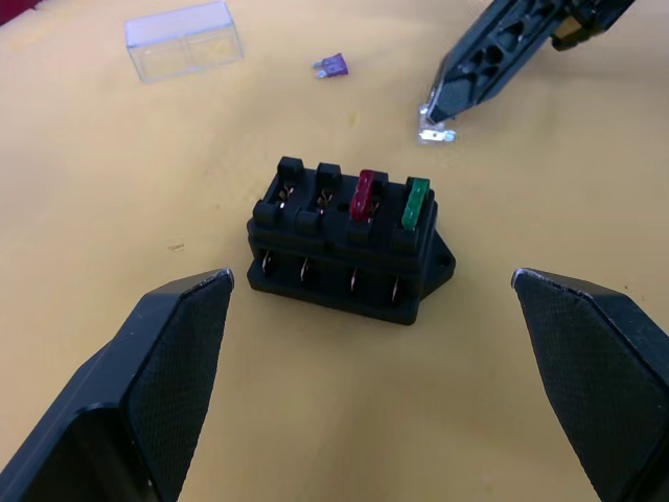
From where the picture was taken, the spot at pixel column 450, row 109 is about 19.9 cm away.
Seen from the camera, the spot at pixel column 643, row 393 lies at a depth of 6.0 cm.
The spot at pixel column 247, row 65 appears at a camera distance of 26.7 cm.
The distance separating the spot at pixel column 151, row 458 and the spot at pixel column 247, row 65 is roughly 25.7 cm.
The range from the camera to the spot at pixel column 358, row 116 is 22.6 cm.
